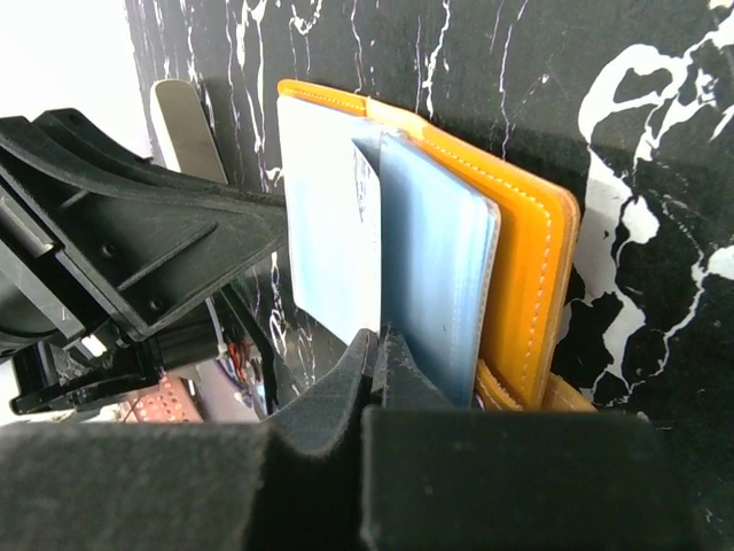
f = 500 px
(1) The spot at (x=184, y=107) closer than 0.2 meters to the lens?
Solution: Nope.
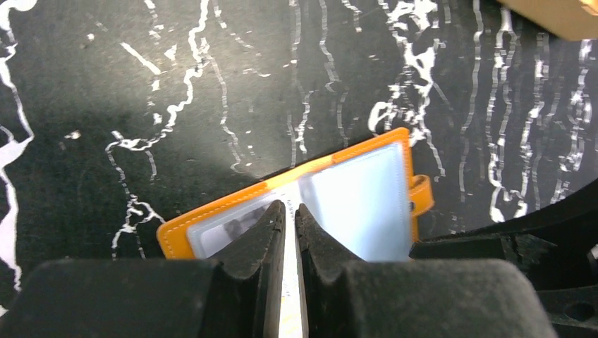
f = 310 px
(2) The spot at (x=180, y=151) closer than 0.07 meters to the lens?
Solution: Nope.
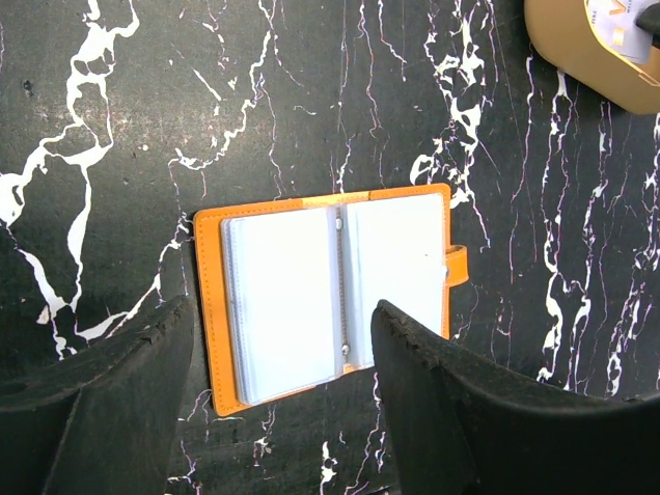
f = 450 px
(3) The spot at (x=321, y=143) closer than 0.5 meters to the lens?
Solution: Yep.
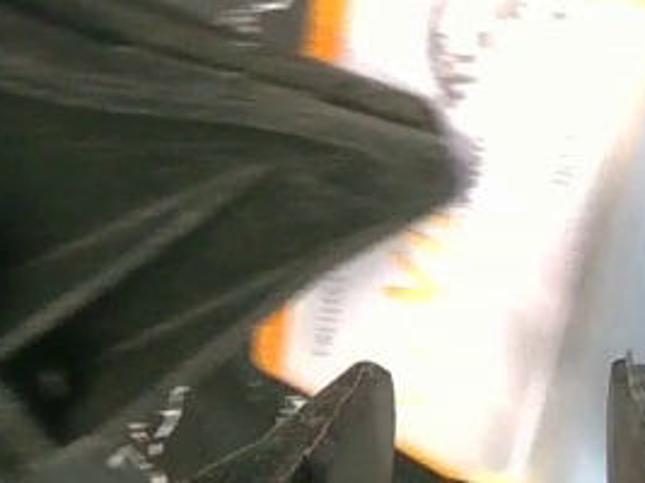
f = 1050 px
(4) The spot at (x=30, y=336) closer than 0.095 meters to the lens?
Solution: Nope.
